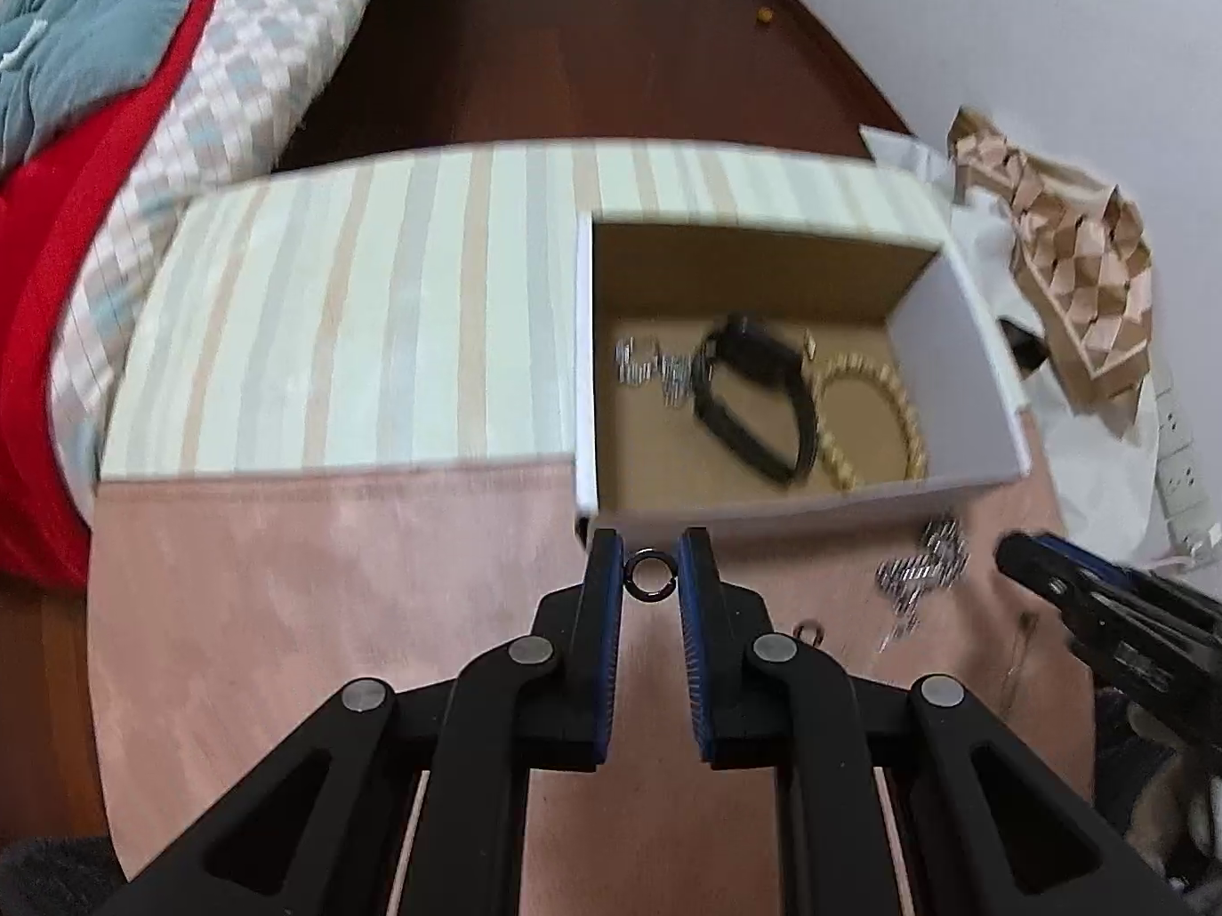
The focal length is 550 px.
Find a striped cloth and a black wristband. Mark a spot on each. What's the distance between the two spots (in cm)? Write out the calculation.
Striped cloth: pixel (367, 313), depth ≈ 25.6 cm
Black wristband: pixel (738, 345), depth ≈ 24.6 cm
Gap in the image plane ≈ 18.8 cm
Depth gap = 25.6 - 24.6 = 1.0 cm
Straight-line distance = sqrt(gap in the image plane^2 + depth gap^2) = sqrt(18.8^2 + 1.0^2) = 18.8 cm
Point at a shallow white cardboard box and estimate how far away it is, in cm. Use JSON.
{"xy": [941, 325], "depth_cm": 24.0}
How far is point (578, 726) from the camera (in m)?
0.069
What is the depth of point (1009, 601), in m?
0.231
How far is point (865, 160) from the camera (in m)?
1.073
